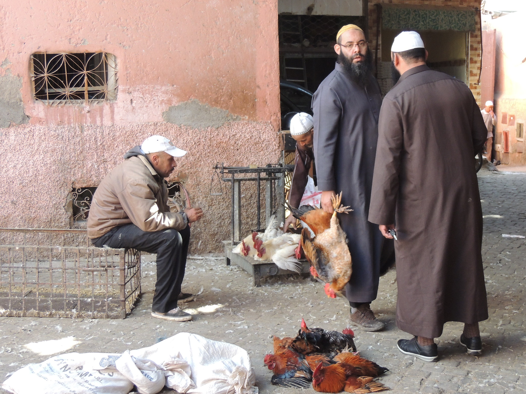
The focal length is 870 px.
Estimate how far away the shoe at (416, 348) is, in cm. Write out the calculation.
Edges: (397, 341), (437, 356)
Actual span parallel to the image plane ≈ 22.8 cm
Span in pixels = √((437 − 397)² + (356 − 341)²) = 43 px
Depth = focal length × actual span ÷ span in pixels = 870 × 22.8 ÷ 43 = 461.3 cm
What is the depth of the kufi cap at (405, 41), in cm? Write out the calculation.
Edges: (390, 50), (424, 44)
Actual span parallel to the image plane ≈ 18.5 cm
Span in pixels = √((424 − 390)² + (50 − 44)²) = 35 px
Depth = focal length × actual span ÷ span in pixels = 870 × 18.5 ÷ 35 = 459.9 cm
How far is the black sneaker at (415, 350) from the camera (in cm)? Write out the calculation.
Edges: (397, 341), (437, 354)
Actual span parallel to the image plane ≈ 22.6 cm
Span in pixels = √((437 − 397)² + (354 − 341)²) = 42 px
Depth = focal length × actual span ÷ span in pixels = 870 × 22.6 ÷ 42 = 468.1 cm
